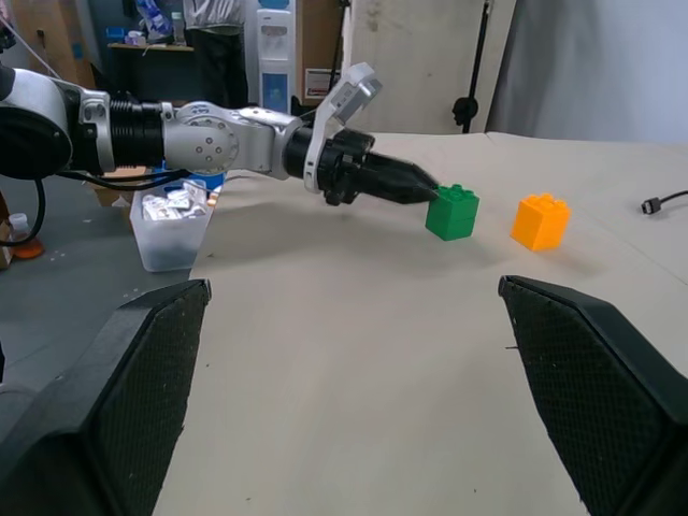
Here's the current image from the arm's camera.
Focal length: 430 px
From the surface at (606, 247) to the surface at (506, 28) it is 0.906 meters.
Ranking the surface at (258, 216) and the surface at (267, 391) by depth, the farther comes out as the surface at (258, 216).
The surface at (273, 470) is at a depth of 0.189 meters.
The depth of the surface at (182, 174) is 0.393 meters.
